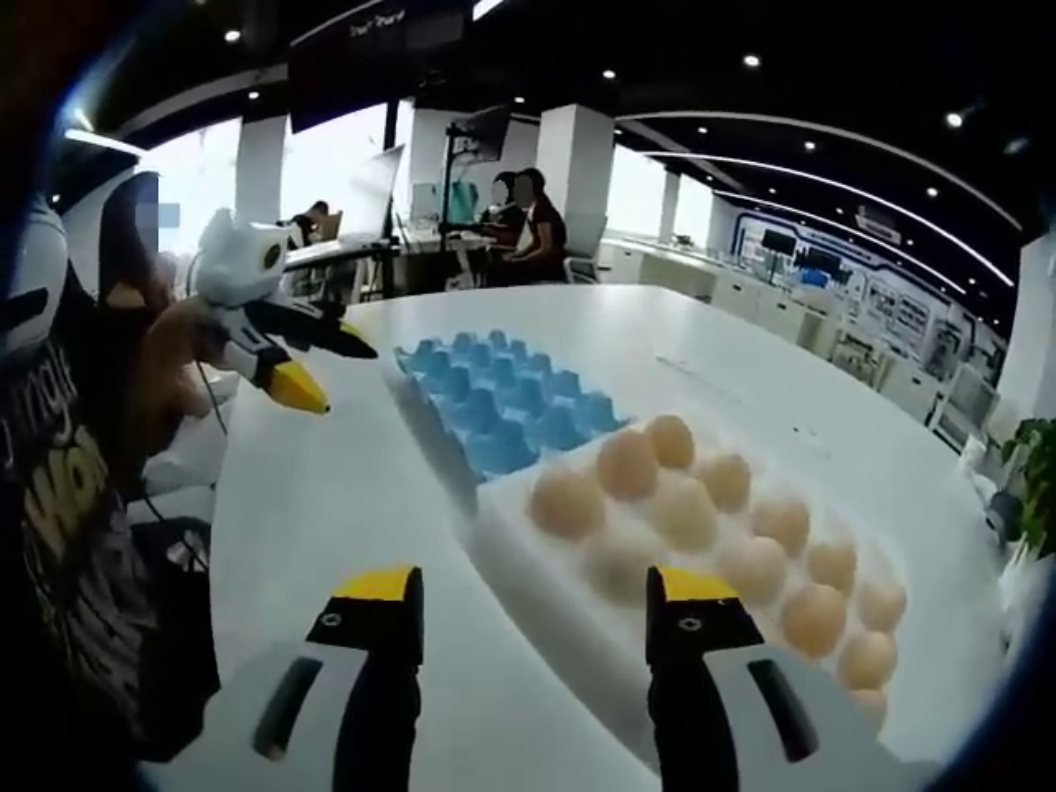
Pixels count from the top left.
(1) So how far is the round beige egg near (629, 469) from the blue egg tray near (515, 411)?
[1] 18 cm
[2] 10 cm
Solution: [2]
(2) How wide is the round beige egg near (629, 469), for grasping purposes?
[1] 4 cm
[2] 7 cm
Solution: [1]
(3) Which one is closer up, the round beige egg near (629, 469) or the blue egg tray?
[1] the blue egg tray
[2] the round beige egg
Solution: [2]
